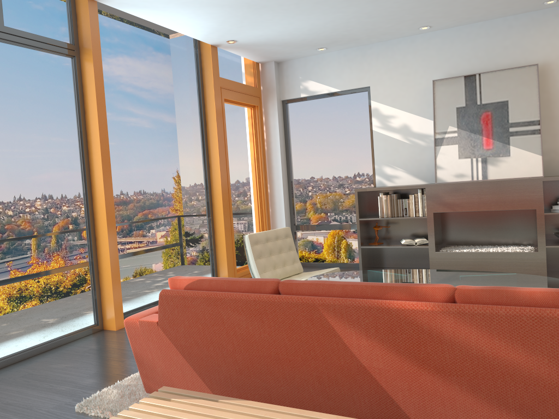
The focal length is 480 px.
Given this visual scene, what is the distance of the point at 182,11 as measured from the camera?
5.00 metres

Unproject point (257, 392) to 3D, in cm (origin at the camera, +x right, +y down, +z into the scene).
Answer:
(-10, 89, 231)

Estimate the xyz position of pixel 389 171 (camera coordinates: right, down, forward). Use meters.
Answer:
(1.53, -0.47, 6.73)

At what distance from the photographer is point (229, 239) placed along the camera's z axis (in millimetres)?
6430

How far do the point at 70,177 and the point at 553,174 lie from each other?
5.40 m

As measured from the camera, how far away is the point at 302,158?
7.41 metres

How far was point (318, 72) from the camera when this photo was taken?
7112 millimetres

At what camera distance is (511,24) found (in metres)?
5.92

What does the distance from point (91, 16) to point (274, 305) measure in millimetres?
3703

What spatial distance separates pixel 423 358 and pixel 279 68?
6169 mm

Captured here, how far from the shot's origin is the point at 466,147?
597cm

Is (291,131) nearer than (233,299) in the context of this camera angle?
No

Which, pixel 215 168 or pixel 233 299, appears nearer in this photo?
pixel 233 299

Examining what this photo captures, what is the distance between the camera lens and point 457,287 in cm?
187

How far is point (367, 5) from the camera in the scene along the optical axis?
5.22 m

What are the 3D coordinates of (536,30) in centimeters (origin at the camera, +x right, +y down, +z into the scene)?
(308, -209, 580)

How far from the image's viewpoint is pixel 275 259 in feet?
15.9

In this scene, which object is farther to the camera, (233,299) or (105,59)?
(105,59)

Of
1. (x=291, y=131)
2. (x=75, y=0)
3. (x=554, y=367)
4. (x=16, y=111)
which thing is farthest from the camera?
(x=291, y=131)

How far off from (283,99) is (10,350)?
5.01m

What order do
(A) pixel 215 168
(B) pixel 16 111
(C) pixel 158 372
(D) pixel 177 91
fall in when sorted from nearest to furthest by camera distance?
(C) pixel 158 372, (B) pixel 16 111, (D) pixel 177 91, (A) pixel 215 168

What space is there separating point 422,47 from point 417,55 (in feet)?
0.40

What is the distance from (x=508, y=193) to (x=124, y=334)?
433 cm
